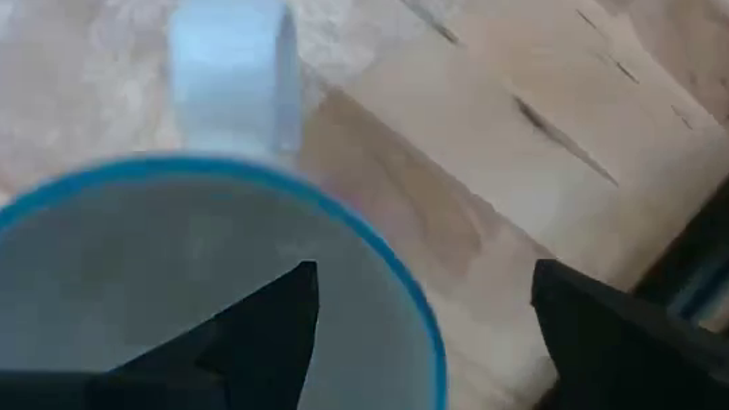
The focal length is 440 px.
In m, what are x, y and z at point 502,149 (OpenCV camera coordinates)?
(0.055, -0.022, 0.170)

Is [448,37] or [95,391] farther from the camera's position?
[448,37]

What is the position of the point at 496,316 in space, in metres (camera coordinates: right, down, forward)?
(0.056, 0.048, 0.184)

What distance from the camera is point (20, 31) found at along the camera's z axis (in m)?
0.153

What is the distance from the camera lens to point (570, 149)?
0.564 ft

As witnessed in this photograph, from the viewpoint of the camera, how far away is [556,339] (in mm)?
92

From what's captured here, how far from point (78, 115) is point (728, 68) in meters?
0.252

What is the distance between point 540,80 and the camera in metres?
0.166

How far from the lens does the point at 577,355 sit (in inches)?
3.34

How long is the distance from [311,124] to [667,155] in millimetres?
147

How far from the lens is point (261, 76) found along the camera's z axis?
157mm

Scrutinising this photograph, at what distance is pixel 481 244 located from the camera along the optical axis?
0.177 m

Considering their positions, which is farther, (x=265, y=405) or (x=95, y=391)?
(x=265, y=405)

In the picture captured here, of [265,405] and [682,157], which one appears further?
[682,157]

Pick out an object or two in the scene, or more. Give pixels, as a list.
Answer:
- mug (193, 293)

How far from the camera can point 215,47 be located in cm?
15.5

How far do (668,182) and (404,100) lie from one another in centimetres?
11.8

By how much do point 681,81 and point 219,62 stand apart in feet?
0.591
